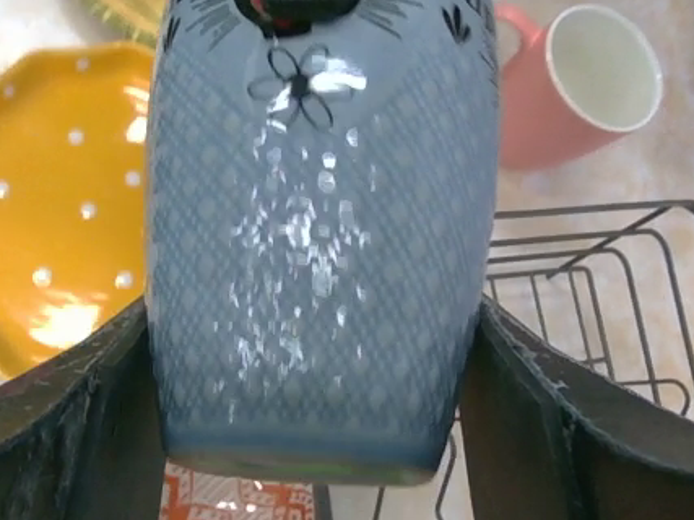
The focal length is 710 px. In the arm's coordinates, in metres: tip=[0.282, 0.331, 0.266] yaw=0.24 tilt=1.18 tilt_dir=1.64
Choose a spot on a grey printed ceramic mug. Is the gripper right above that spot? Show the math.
Grey printed ceramic mug: pixel (325, 122)
Where the gripper would land: (319, 312)
Error right in the picture ≈ -0.019 m
Error up in the picture ≈ 0.021 m
Picture right, in the arm's axes = (cos(yaw), sin(yaw)) = (cos(0.24), sin(0.24)) = (0.971, 0.238)
Picture up, in the arm's axes = (-sin(yaw), cos(yaw)) = (-0.238, 0.971)
Move = error right × picture right + error up × picture up = -0.019 × (0.971, 0.238) + 0.021 × (-0.238, 0.971) = (-0.023, 0.016) m
Goal = tip + move = (0.282, 0.331) + (-0.023, 0.016) = (0.259, 0.347) m
Distance to move = √((-0.023)² + 0.016²) = 0.028 m
Lined up (within 0.02 m)? 0.028 ≥ 0.02, so no
